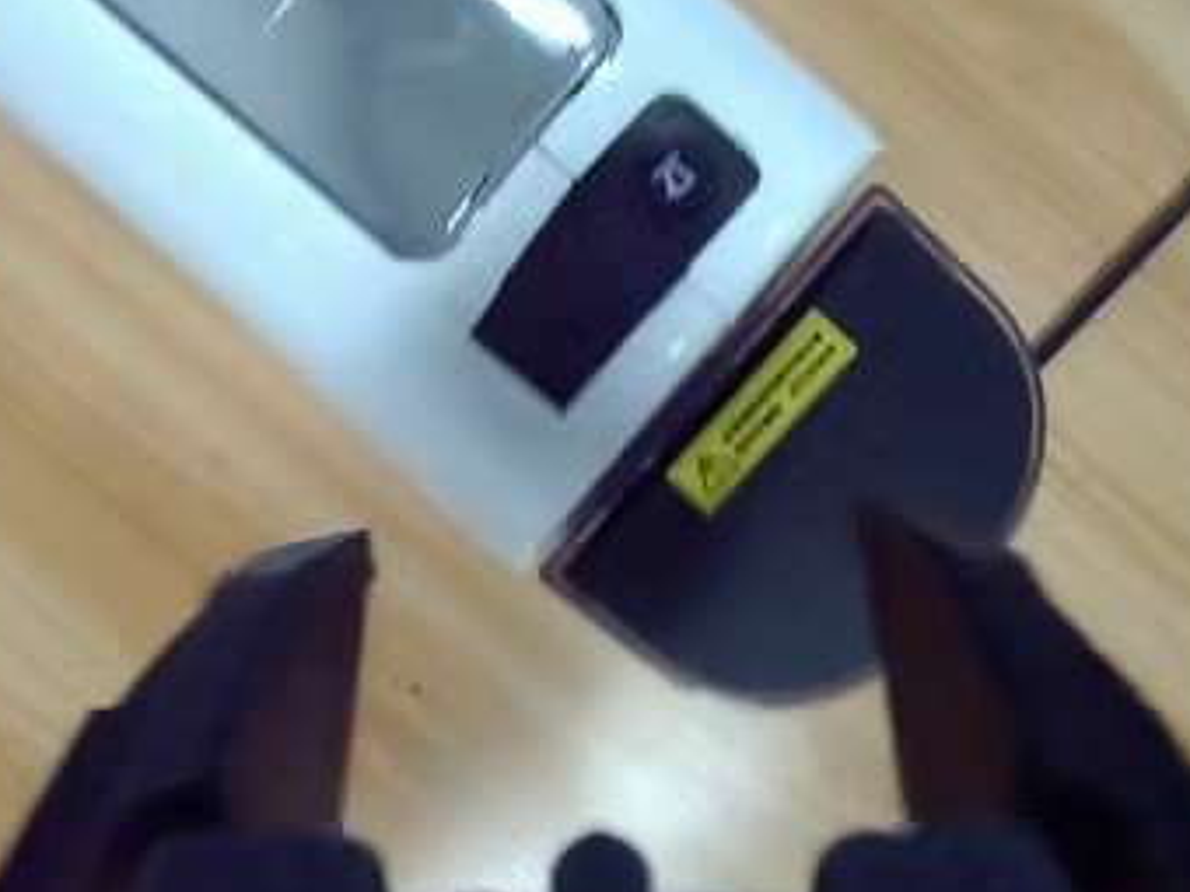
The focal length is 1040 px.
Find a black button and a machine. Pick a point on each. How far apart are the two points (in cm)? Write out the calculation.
Black button: pixel (621, 243), depth: about 15.6 cm
Machine: pixel (152, 19), depth: about 15.8 cm
Offset in the image plane: about 8.0 cm
Depth offset = 15.8 - 15.6 = 0.2 cm
Distance = sqrt(offset in the image plane^2 + depth offset^2) = sqrt(8.0^2 + 0.2^2) = 8.0 cm
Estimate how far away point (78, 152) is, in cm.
18.2
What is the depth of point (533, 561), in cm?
19.4
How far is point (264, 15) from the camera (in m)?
0.16
